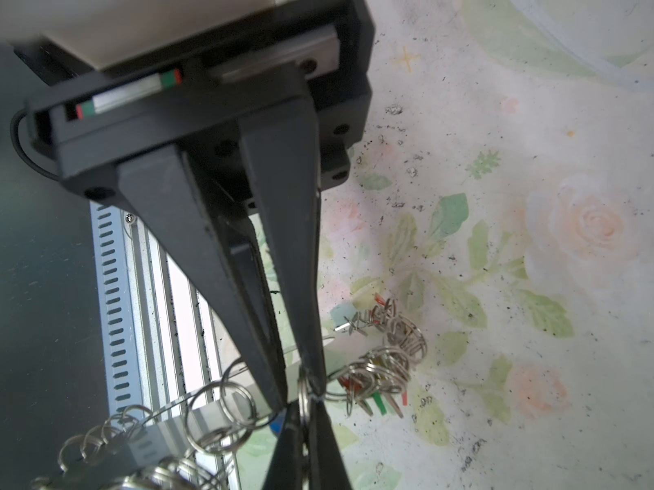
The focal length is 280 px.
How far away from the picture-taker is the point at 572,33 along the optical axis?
317 mm

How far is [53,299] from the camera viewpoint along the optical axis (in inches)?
11.63

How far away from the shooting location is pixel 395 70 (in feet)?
1.061

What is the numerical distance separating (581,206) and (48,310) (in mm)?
572

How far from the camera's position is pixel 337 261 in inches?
11.13

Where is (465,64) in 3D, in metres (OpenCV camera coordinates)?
(0.147, -0.181, 0.319)

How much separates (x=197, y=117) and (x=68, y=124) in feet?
0.123

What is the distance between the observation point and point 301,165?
0.076 m

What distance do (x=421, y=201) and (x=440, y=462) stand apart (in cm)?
22.5

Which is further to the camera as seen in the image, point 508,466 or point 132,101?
point 508,466

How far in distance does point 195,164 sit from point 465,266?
26.1 centimetres

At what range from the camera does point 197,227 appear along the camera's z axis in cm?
7.4

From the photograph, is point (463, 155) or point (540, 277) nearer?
point (540, 277)

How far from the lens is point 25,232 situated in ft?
1.036

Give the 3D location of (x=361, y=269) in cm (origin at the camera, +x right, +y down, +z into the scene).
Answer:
(3.3, 2.4, 27.9)

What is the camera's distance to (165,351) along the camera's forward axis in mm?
276

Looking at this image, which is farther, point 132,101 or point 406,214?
point 406,214

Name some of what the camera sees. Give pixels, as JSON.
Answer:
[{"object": "slotted cable duct", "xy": [112, 297]}]
